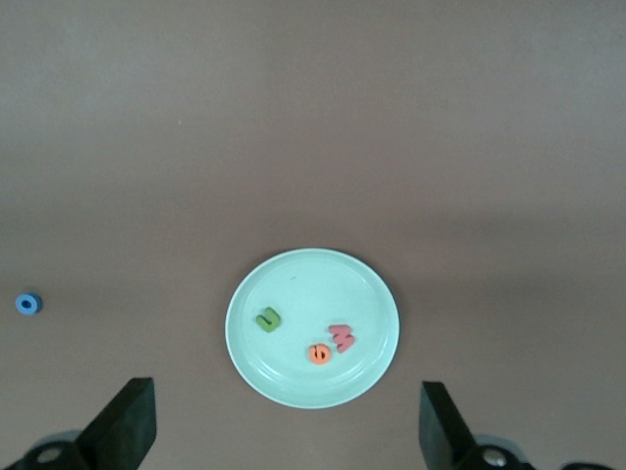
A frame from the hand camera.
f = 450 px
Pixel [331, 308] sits 0.529 metres from the camera.
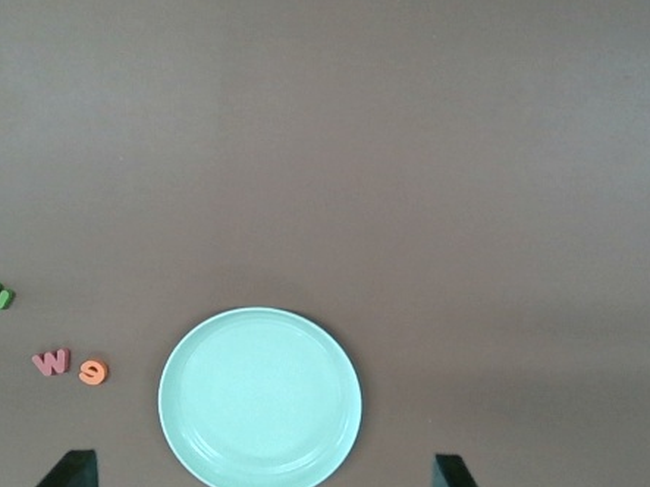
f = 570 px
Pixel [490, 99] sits 0.533 metres from the camera.
